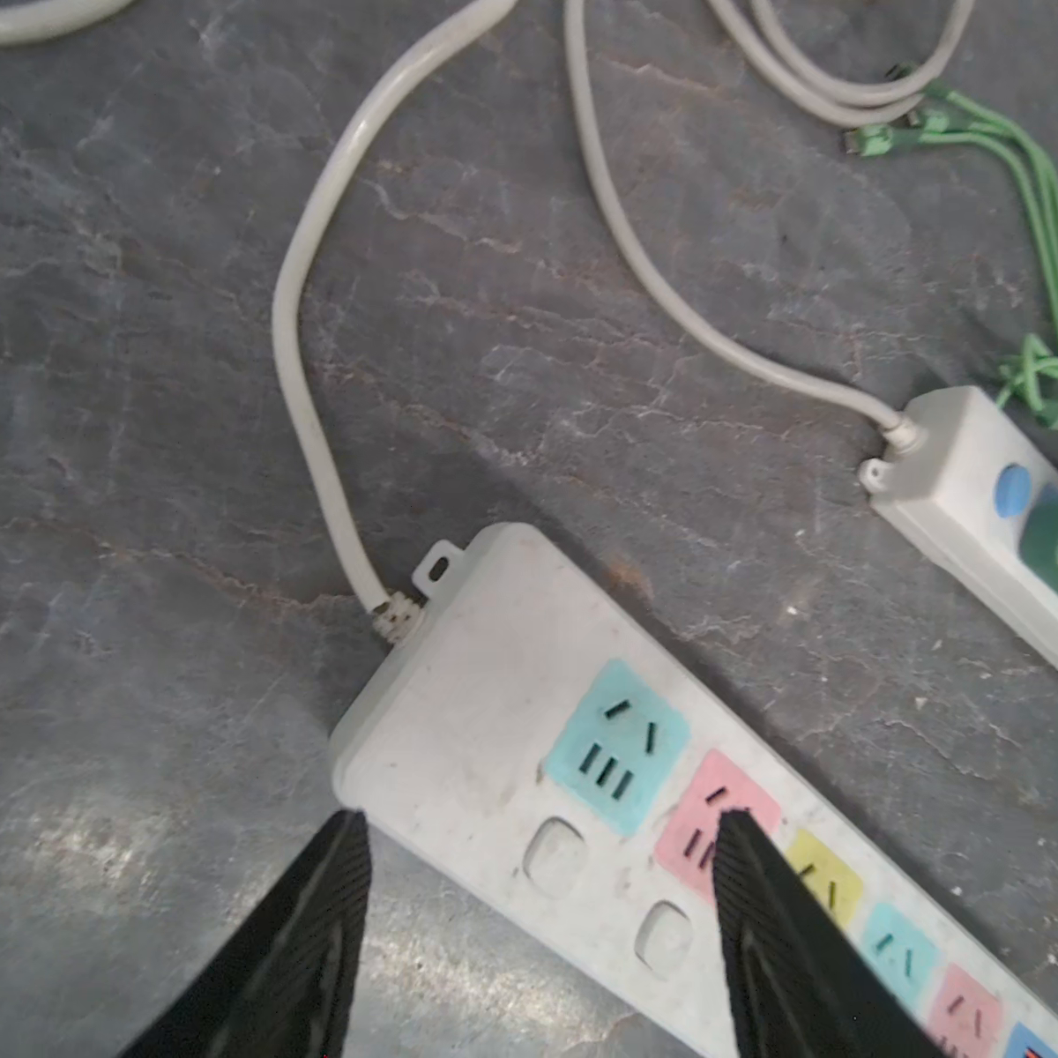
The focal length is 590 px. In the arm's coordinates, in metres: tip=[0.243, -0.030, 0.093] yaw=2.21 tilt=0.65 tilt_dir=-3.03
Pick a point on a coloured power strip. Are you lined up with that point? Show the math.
Coloured power strip: at (533, 747)
Where the gripper would land if lowered straight down: (447, 749)
Gap right in the image: about 0.024 m
Gap up in the image: about -0.001 m
Image right, in the arm's axes = (cos(yaw), sin(yaw)) = (cos(2.21), sin(2.21)) = (-0.597, 0.803)
Image up, in the arm's axes = (-sin(yaw), cos(yaw)) = (-0.803, -0.597)
Move = gap right * image right + gap up * image up = 0.024 * (-0.597, 0.803) + (-0.001) * (-0.803, -0.597) = (-0.014, 0.020) m
Target = tip + move = (0.243, -0.030) + (-0.014, 0.020) = (0.229, -0.010) m
Length of the move = sqrt((-0.014)^2 + 0.020^2) = 0.024 m
Lined up (within 0.02 m)? 0.024 >= 0.02, so no
